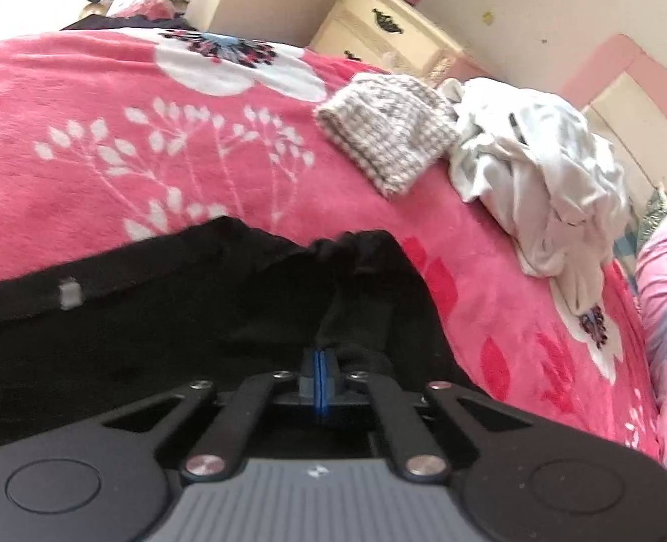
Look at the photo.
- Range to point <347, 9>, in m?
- 1.086m.
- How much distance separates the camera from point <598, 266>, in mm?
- 471mm.
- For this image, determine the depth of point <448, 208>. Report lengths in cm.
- 39.5cm.
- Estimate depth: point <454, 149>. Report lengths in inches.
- 17.2in.
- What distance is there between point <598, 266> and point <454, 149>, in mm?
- 295mm.
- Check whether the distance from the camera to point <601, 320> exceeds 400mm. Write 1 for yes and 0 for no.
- 1
